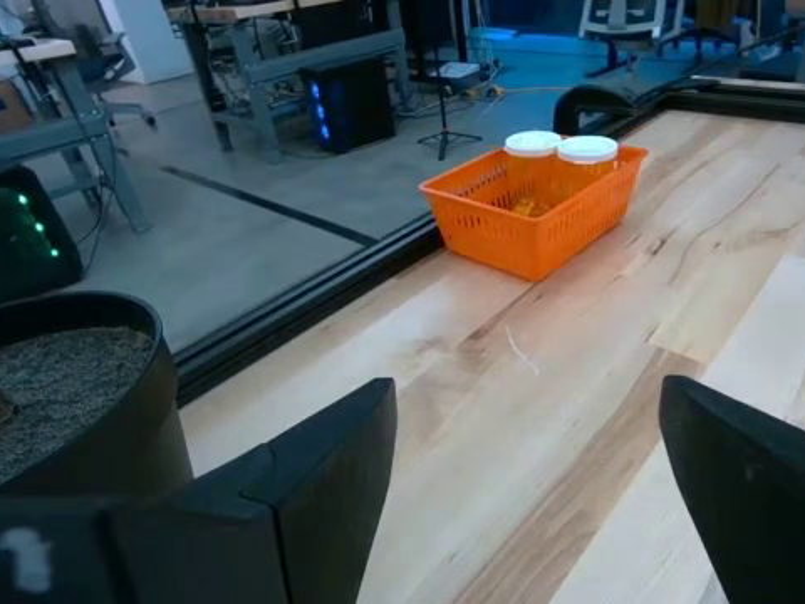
In this image, the depth of the bottle seen at (530,148) is roughly 42.2cm.
For the fingers to line up with the white cap seen at (582,150), the hand should shift 6.3cm to the right.
The gripper's vertical error to the white cap seen at (582,150), expressed in its own frame, is 2.9cm up.
The axial distance from the jaws to the basket seen at (525,245) is 26.4cm.
Only counting the approach direction, the white cap seen at (582,150) is forward of the fingertip plane by 32.6cm.
Seen from the wrist camera, the bottle seen at (530,148) sits off the gripper axis vertically, at 2.9cm up.
